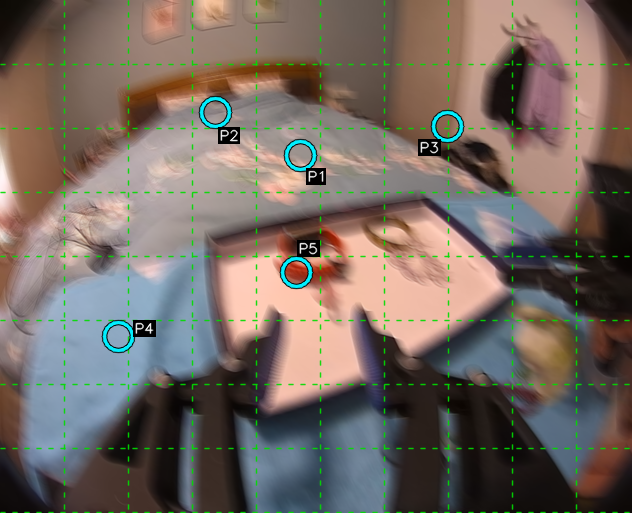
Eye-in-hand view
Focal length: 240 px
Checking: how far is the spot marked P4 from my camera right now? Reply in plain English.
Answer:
The estimated depth of the spot marked P4 from the camera is 0.164 m.
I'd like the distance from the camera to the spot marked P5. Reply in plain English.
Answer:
From the lens, the spot marked P5 is about 0.228 m away.
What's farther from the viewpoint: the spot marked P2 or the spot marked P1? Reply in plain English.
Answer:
Between the spot marked P2 and the spot marked P1, the one lying at greater depth is the spot marked P2.
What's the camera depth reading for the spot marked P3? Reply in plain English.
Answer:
From the lens, the spot marked P3 is about 1.657 m away.
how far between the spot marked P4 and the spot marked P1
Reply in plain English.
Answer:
Straight-line distance, the spot marked P4 to the spot marked P1: 0.749 m.
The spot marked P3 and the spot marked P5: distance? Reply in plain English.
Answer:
The real-world distance between the spot marked P3 and the spot marked P5 is approximately 2.124 m.
